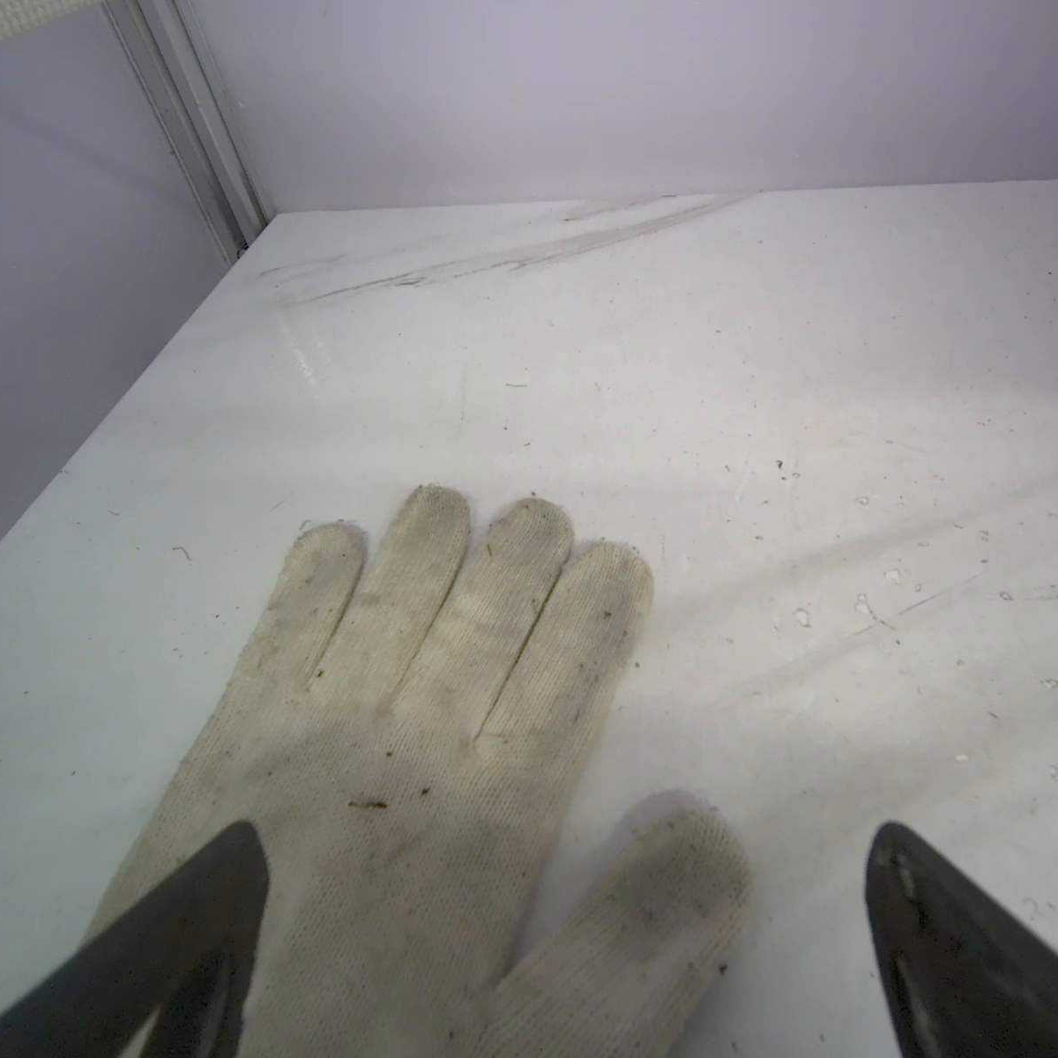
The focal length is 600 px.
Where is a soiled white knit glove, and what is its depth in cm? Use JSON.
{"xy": [396, 740], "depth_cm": 16.1}
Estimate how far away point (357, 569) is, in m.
0.200
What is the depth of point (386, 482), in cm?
23.2
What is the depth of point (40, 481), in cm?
27.4
